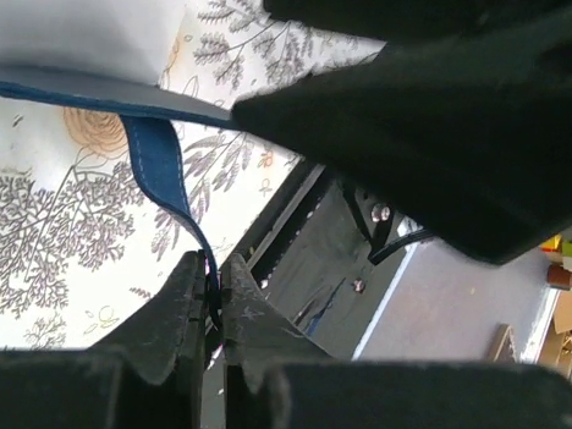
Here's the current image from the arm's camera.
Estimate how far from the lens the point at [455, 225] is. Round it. 14 centimetres.
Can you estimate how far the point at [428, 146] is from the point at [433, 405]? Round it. 10 centimetres.
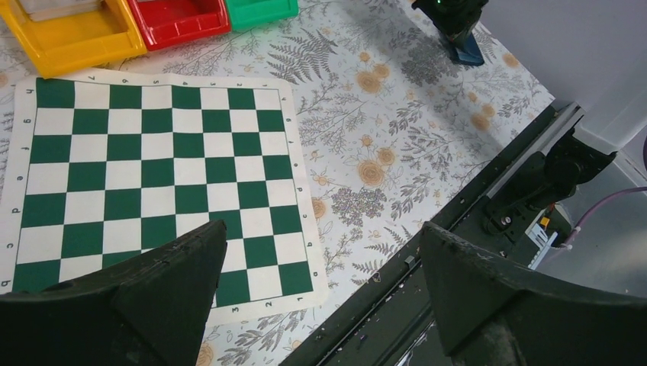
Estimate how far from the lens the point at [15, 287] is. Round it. 32 centimetres.
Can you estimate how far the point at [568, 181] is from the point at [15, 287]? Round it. 66 centimetres.
